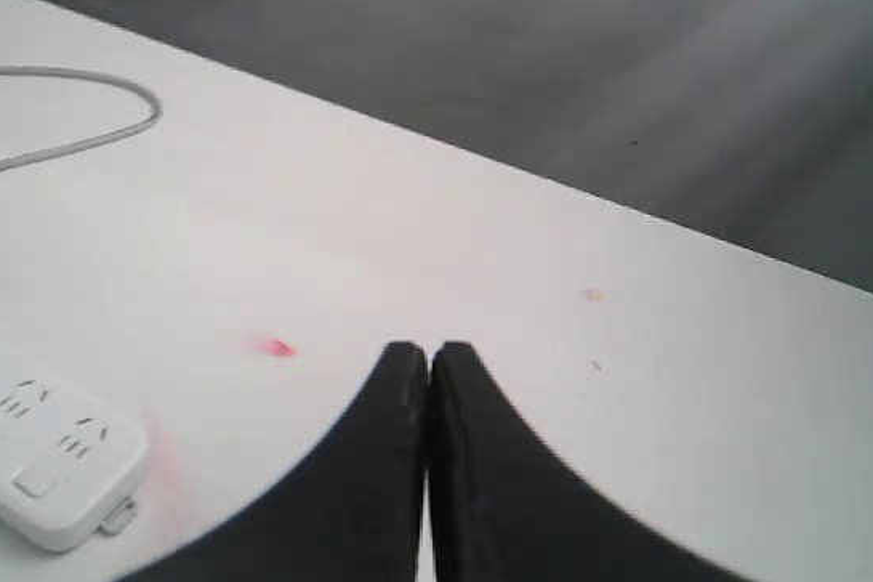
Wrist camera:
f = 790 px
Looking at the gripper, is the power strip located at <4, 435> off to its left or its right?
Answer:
left
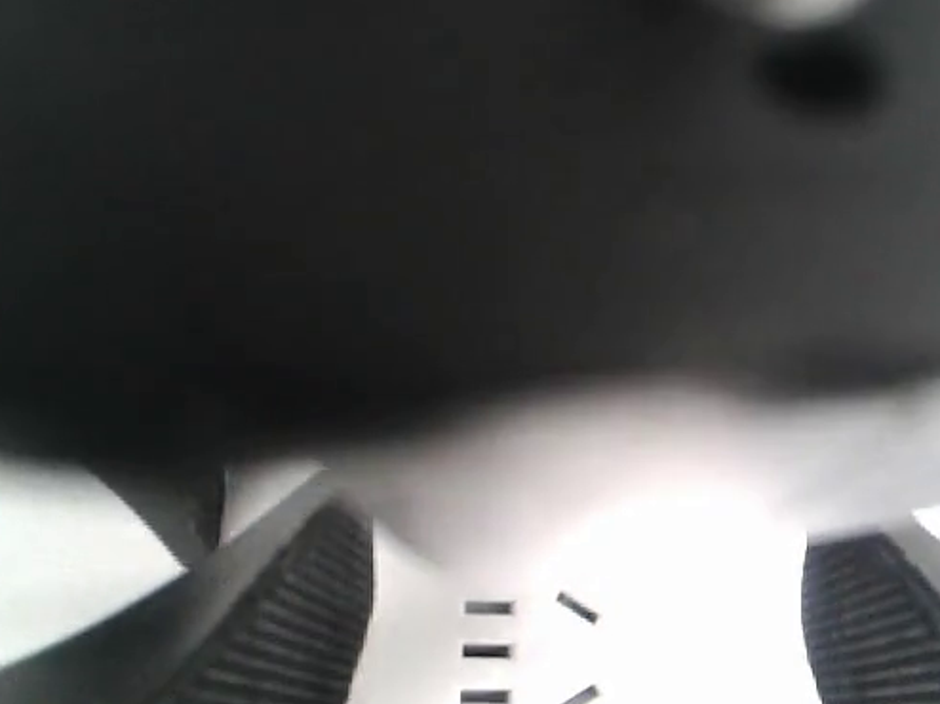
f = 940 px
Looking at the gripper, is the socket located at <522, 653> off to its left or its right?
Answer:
left
